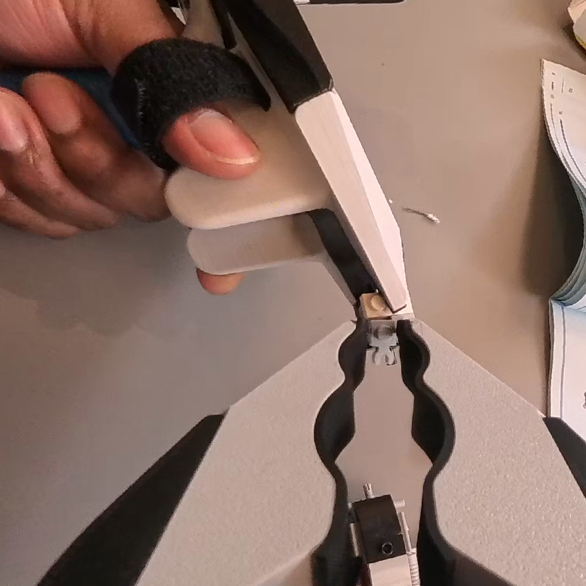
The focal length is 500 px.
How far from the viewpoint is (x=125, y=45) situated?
16.2 cm

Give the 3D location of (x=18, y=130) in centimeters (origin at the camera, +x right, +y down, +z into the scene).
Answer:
(-7.7, -4.5, 17.6)

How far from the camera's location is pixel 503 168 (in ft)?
0.954

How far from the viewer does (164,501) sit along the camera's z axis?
0.257 ft

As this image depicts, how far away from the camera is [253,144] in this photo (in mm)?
159

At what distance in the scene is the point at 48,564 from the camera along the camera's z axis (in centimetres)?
18.6

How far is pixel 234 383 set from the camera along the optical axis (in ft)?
0.723

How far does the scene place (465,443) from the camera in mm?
82

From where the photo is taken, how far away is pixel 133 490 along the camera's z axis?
82mm

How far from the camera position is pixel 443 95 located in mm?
305
